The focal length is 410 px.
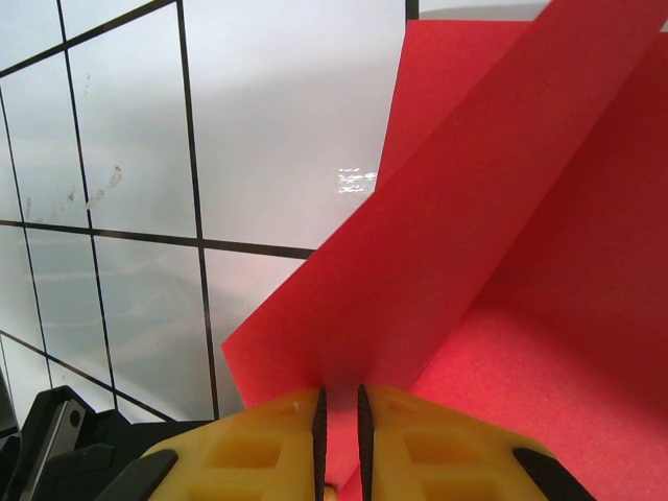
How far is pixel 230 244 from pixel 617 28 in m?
0.14

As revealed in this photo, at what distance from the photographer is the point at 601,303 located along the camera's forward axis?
0.09 metres

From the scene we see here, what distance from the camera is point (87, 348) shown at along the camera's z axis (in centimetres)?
26.8

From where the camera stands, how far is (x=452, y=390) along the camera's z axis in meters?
0.12

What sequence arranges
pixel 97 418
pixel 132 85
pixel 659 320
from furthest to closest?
pixel 132 85 > pixel 97 418 > pixel 659 320

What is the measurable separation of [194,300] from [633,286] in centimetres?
16.6

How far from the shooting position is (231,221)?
0.548ft

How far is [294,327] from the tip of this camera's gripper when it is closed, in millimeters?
21

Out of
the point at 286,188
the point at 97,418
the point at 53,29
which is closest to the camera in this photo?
the point at 286,188

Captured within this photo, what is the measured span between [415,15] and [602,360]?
9.9 cm

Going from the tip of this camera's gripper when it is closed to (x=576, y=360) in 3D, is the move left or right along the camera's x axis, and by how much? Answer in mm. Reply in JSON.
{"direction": "right", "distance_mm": 56}

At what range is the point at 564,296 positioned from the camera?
9.6 centimetres

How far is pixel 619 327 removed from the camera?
91mm

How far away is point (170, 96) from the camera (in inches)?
6.92

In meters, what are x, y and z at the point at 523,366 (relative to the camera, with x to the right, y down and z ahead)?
(0.048, 0.028, 0.104)

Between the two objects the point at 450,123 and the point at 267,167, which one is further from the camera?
the point at 267,167

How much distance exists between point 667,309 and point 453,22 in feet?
0.27

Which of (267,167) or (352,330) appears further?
(267,167)

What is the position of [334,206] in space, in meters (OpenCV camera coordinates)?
(0.000, -0.016, 0.137)

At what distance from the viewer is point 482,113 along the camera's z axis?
9.1 cm

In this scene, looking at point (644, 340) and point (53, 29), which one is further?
point (53, 29)

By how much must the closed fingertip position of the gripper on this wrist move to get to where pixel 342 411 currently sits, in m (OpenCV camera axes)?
(0.000, 0.002, 0.003)

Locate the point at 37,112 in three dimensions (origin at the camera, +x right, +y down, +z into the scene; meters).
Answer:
(-0.182, -0.088, 0.251)

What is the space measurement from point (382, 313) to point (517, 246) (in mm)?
38

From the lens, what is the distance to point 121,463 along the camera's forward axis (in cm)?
12.9

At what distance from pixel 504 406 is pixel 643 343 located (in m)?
0.04

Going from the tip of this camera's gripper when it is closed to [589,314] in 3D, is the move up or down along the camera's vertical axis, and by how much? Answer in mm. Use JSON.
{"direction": "up", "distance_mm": 21}
